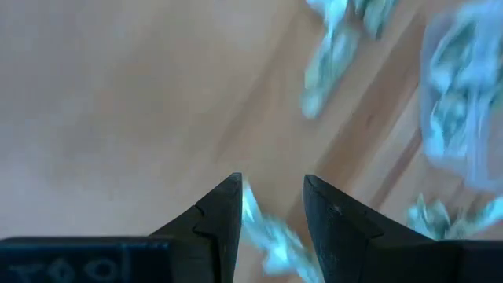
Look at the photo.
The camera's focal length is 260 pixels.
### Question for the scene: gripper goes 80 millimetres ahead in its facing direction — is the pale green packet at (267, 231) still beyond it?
No.

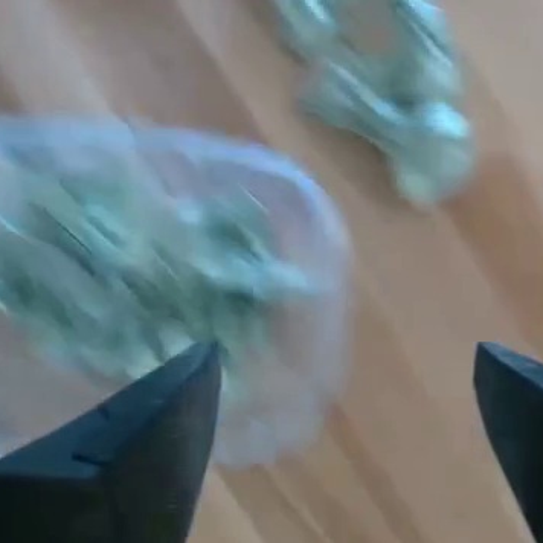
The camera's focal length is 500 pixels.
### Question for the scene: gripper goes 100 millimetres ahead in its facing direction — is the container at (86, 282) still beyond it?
No.

